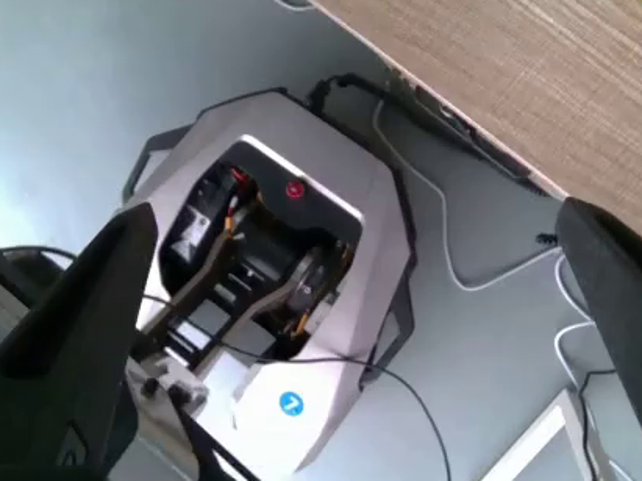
farther from lens, the spot at pixel <96, 195> or the spot at pixel <17, 447>: spot at pixel <96, 195>
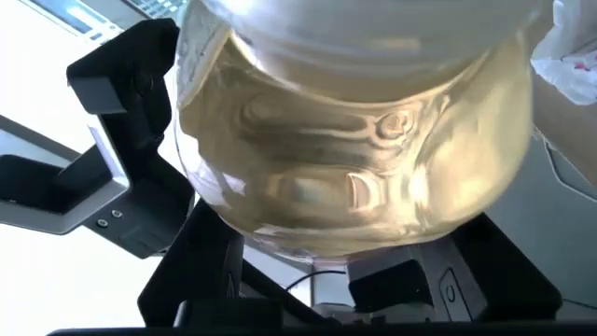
farther from lens, the spot at pixel <583, 198> or the spot at pixel <584, 157>: spot at pixel <583, 198>
